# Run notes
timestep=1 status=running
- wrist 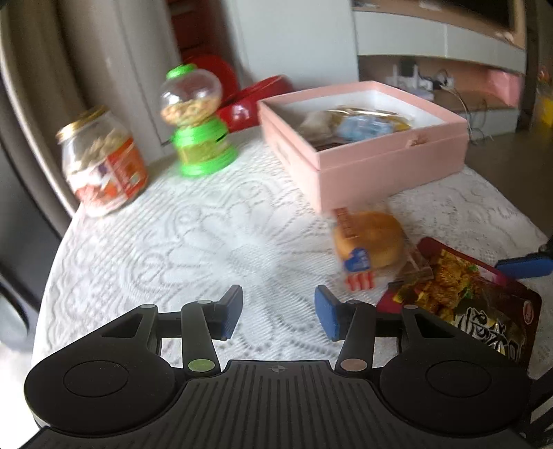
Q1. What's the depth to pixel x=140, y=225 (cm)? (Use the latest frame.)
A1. about 27.3 centimetres

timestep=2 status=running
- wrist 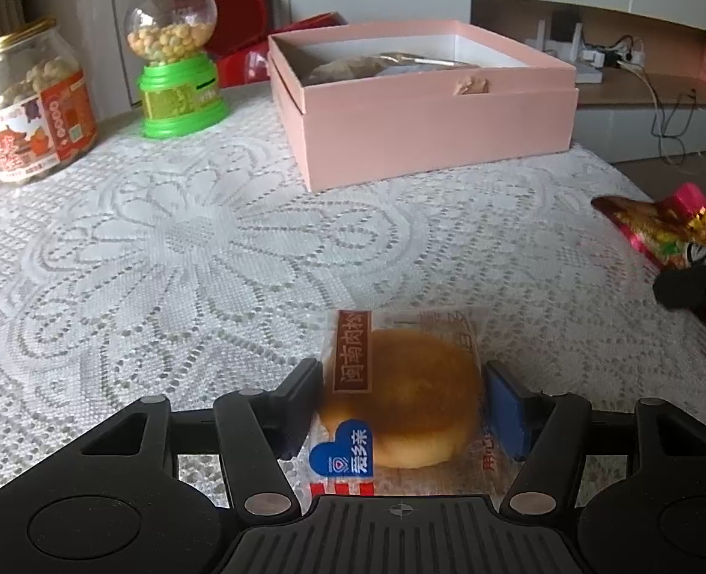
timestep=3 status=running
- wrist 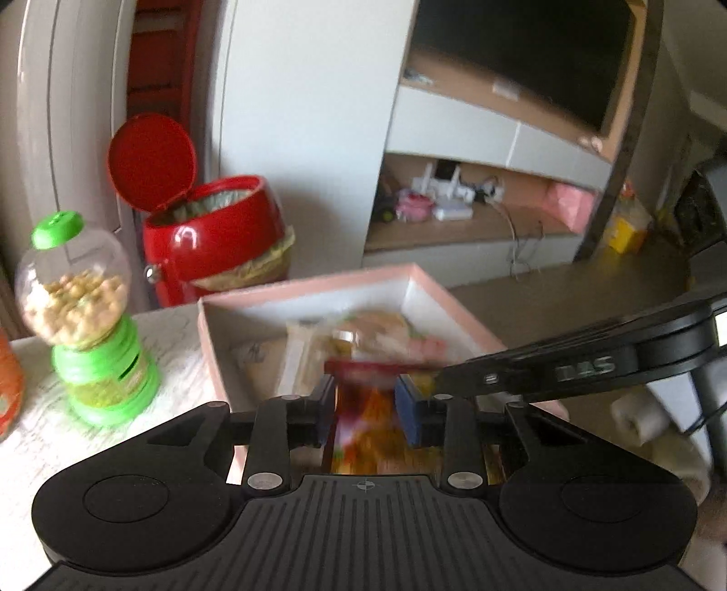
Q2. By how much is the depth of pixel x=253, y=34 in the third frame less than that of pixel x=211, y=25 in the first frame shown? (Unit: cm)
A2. 29.2 centimetres

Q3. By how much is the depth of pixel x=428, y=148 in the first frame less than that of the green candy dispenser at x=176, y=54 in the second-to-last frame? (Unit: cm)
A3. 11.9 centimetres

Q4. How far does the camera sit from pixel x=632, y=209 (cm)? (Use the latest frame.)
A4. about 249.6 centimetres

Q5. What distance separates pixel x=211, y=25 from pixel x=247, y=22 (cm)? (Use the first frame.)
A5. about 29.4 centimetres

